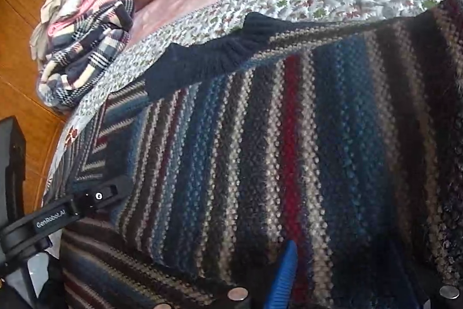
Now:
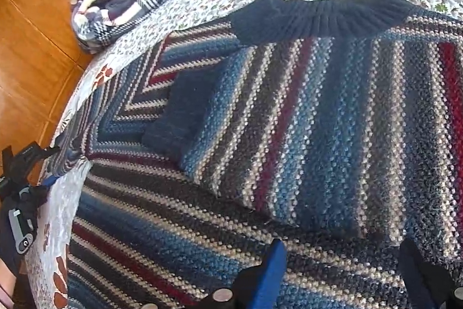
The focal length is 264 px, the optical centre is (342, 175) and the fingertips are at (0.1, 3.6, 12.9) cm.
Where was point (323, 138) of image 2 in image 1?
[182, 186]
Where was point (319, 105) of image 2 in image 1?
[182, 154]
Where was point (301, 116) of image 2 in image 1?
[171, 167]
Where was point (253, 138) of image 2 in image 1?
[146, 192]
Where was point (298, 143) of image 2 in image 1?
[169, 192]
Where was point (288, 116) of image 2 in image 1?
[164, 169]
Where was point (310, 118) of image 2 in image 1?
[176, 168]
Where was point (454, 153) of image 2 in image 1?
[281, 185]
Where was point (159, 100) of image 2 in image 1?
[102, 160]
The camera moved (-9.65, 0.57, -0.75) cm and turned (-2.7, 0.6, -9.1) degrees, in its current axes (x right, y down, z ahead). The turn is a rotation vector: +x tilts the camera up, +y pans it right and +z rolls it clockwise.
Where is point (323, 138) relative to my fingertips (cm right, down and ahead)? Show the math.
Same point in image 1: (182, 186)
Lens distortion: too large to triangulate
Estimated depth ≈ 16.0 cm
Right of the camera = (x - centre x) · depth / focal length = (323 - 342) · 16.0 / 264 = -1.2 cm
Down from the camera = (y - centre y) · depth / focal length = (138 - 175) · 16.0 / 264 = -2.2 cm
Offset = (right, down, depth) - fingertips = (-1.2, -2.2, 16.0) - (0.1, 3.6, 12.9) = (-1.3, -5.8, 3.1) cm
Would the fingertips close on that exact spot? no
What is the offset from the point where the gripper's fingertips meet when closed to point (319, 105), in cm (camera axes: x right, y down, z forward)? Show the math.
Same point in image 1: (182, 154)
Lens distortion: too large to triangulate
Estimated depth ≈ 16.9 cm
Right of the camera = (x - centre x) · depth / focal length = (319 - 342) · 16.9 / 264 = -1.5 cm
Down from the camera = (y - centre y) · depth / focal length = (105 - 175) · 16.9 / 264 = -4.5 cm
Offset = (right, down, depth) - fingertips = (-1.5, -4.5, 16.9) - (0.1, 3.6, 12.9) = (-1.6, -8.1, 4.0) cm
Would the fingertips close on that exact spot? no
